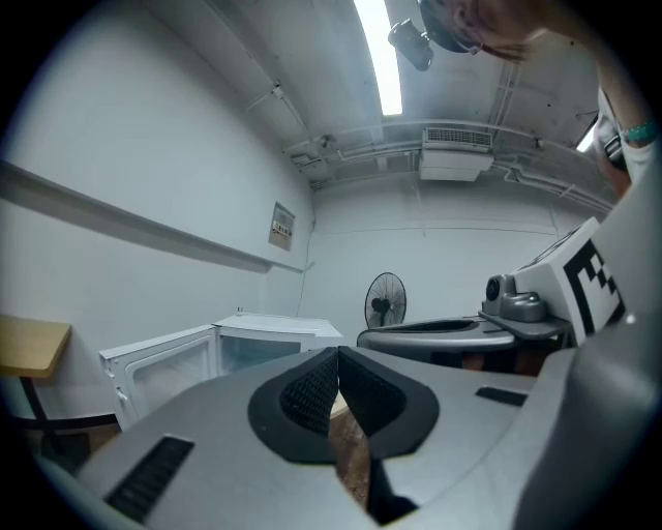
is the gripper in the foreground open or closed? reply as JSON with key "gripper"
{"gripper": "closed"}
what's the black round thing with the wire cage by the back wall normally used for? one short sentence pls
It's a fan, used to move air and cool a room.
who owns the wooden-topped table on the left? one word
Unknown
If you measured straight from the spot at x=282, y=200 to the fan at x=385, y=301 with a ruler, what would you get?
5.9 feet
